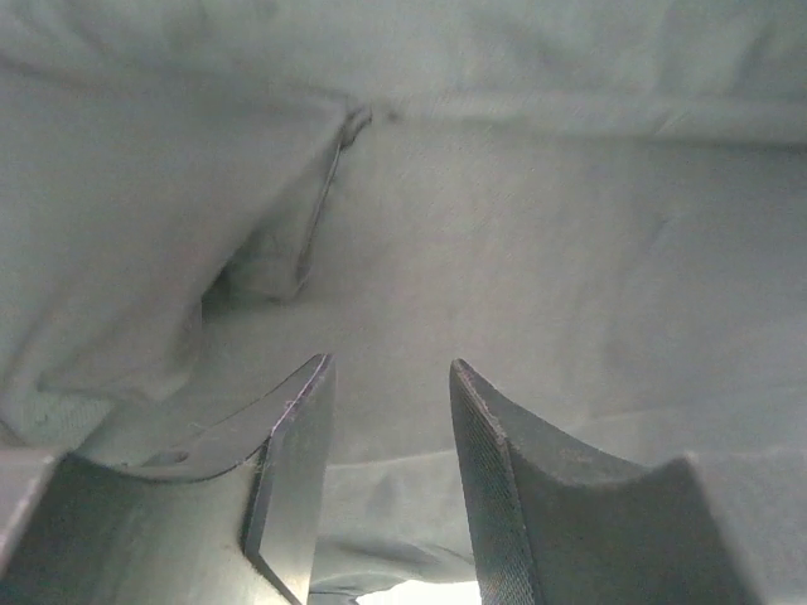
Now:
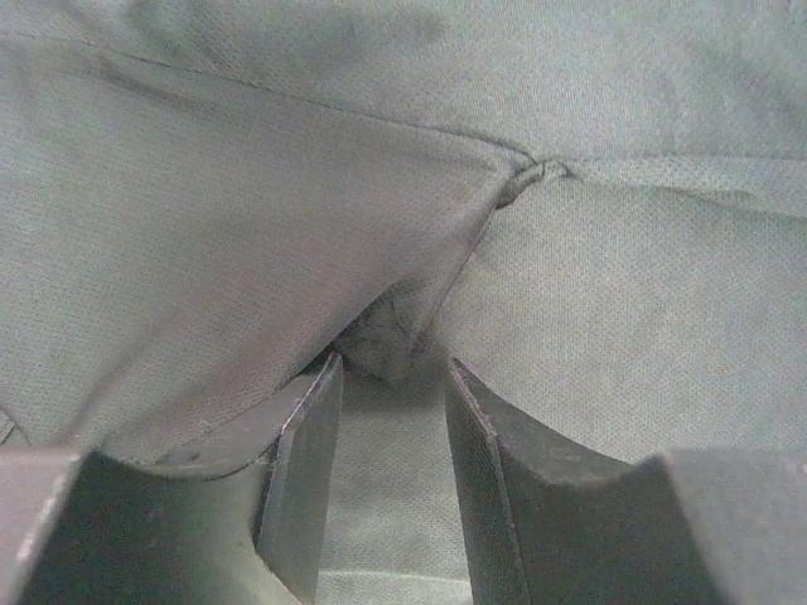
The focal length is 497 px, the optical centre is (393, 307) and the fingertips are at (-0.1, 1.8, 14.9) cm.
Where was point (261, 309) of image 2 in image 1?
[160, 251]
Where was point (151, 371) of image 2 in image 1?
[75, 313]
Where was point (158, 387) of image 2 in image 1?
[83, 326]
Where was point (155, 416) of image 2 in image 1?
[83, 350]
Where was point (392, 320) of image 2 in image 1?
[274, 250]
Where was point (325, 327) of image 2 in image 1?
[215, 259]
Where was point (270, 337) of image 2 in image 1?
[172, 271]
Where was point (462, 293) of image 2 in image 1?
[329, 220]
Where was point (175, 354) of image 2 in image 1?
[95, 296]
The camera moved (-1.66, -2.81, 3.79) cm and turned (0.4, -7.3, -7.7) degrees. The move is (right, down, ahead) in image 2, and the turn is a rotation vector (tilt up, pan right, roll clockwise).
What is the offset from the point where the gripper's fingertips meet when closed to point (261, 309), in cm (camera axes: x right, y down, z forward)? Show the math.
In image 1: (160, 251)
Lens distortion: small
Without the rotation = (160, 251) rotated by (-0.4, 7.3, 7.7) degrees = (242, 232)
Parallax in y = 232 - 309 = -77 px
Pixels from centre = 232 - 307 = -75 px
Depth = (focal length × move down - pixels from centre × move ahead) / parallax = (497 × (-2.81) - (-75) × 3.79) / (-77) = (-1396.57 - (-284.25)) / (-77) = -1112.32 / (-77) = 14.4 cm
Right of the camera = (x - centre x) × depth / focal length = (261 - 393) × 14.4 / 497 = -3.8 cm
Down from the camera = (y - centre y) × depth / focal length = (309 - 307) × 14.4 / 497 = 0.1 cm
Offset = (right, down, depth) - fingertips = (-3.8, 0.1, 14.4) - (-0.1, 1.8, 14.9) = (-3.7, -1.7, -0.5) cm
Between the fingers? maybe
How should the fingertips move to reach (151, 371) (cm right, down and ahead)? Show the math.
In image 1: (75, 313)
Lens distortion: small
Without the rotation = (75, 313) rotated by (-0.4, 7.3, 7.7) degrees = (159, 280)
Parallax in y = 280 - 371 = -91 px
Pixels from centre = 280 - 307 = -27 px
Depth = (focal length × move down - pixels from centre × move ahead) / parallax = (497 × (-2.81) - (-27) × 3.79) / (-91) = (-1396.57 - (-102.33)) / (-91) = -1294.24 / (-91) = 14.2 cm
Right of the camera = (x - centre x) × depth / focal length = (151 - 393) × 14.2 / 497 = -6.9 cm
Down from the camera = (y - centre y) × depth / focal length = (371 - 307) × 14.2 / 497 = 1.8 cm
Offset = (right, down, depth) - fingertips = (-6.9, 1.8, 14.2) - (-0.1, 1.8, 14.9) = (-6.8, 0.0, -0.7) cm
Between the fingers? no
